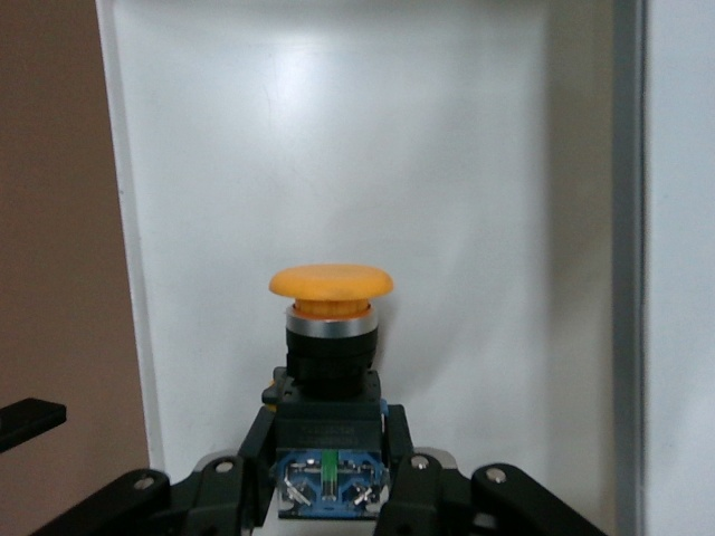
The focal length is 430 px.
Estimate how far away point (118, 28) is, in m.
0.212
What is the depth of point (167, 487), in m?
0.108
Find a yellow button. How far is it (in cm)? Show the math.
Location: (329, 290)
Endpoints: (272, 290), (390, 290)
Apparent size = 390 - 272 = 118 px
Actual size ≈ 4.4 cm
Distance from the camera = focal length × actual size / apparent size = 430 × 4.4 / 118 = 16.0 cm
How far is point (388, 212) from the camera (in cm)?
21.6
